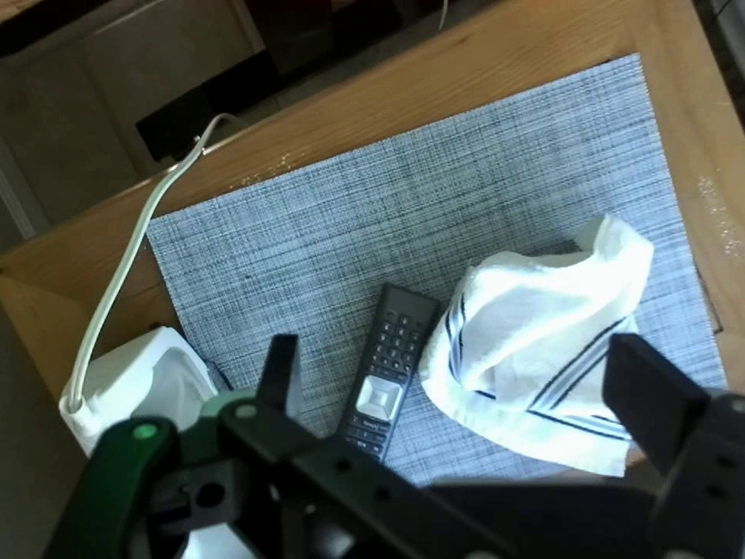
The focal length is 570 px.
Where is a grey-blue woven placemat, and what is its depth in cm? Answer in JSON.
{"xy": [487, 183], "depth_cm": 49.3}
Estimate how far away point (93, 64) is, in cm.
112.4
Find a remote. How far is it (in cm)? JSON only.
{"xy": [408, 309], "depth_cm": 48.3}
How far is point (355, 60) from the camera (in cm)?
105.5
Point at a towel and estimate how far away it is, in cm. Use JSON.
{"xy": [515, 352], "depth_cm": 46.4}
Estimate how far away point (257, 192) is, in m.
0.496
